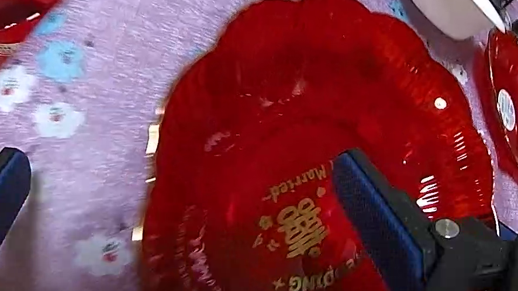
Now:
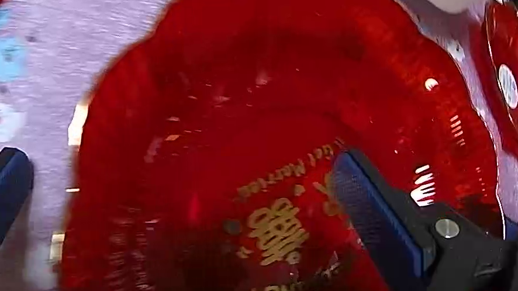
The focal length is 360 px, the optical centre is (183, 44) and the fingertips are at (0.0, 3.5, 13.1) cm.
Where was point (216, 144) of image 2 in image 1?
[254, 148]
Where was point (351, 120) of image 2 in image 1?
[366, 132]
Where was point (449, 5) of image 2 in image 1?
[456, 32]
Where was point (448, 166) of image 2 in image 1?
[450, 178]
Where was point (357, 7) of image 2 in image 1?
[377, 32]
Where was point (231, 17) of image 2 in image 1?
[277, 36]
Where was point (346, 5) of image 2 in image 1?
[368, 30]
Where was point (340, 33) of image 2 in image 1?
[361, 54]
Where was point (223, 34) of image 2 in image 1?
[269, 50]
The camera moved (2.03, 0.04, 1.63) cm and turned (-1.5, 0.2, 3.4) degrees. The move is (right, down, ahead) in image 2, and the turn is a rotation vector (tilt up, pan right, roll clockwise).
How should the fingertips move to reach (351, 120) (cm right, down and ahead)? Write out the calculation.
Same point in image 1: (366, 132)
Lens distortion: too large to triangulate
Depth ≈ 15.9 cm
Right of the camera ≈ 8.2 cm
Down from the camera ≈ 3.7 cm
From the fingertips = (right, down, depth) − fingertips = (8.2, 3.7, 15.9) − (0.0, 3.5, 13.1) = (8.2, 0.2, 2.8) cm
If I closed now, would that point be between the fingertips? no
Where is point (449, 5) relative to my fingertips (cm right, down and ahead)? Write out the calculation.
Same point in image 1: (456, 32)
Lens distortion: too large to triangulate
Depth ≈ 21.5 cm
Right of the camera ≈ 20.1 cm
Down from the camera ≈ -3.0 cm
From the fingertips = (right, down, depth) − fingertips = (20.1, -3.0, 21.5) − (0.0, 3.5, 13.1) = (20.1, -6.5, 8.4) cm
If I closed now, would that point be between the fingertips? no
